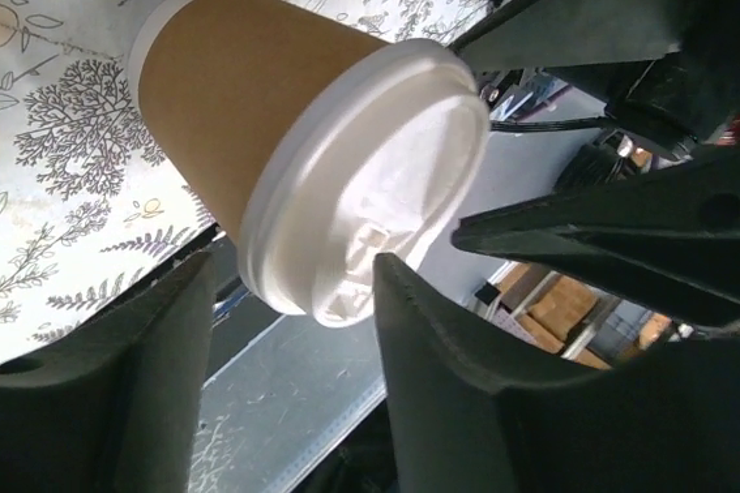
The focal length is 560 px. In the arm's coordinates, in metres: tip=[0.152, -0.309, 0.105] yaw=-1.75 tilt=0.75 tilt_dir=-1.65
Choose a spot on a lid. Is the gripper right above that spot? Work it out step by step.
Lid: pixel (372, 167)
Spot straight below the gripper: (295, 256)
Error right in the picture ≈ 0.018 m
Error up in the picture ≈ 0.027 m
Picture right, in the arm's axes = (cos(yaw), sin(yaw)) = (cos(-1.75), sin(-1.75)) = (-0.178, -0.984)
Picture up, in the arm's axes = (-sin(yaw), cos(yaw)) = (0.984, -0.178)
Move = error right × picture right + error up × picture up = 0.018 × (-0.178, -0.984) + 0.027 × (0.984, -0.178) = (0.023, -0.023) m
Target = tip + move = (0.152, -0.309) + (0.023, -0.023) = (0.175, -0.332) m
Distance to move = √(0.023² + (-0.023)²) = 0.033 m
Lined up (within 0.02 m)? 0.033 ≥ 0.02, so no
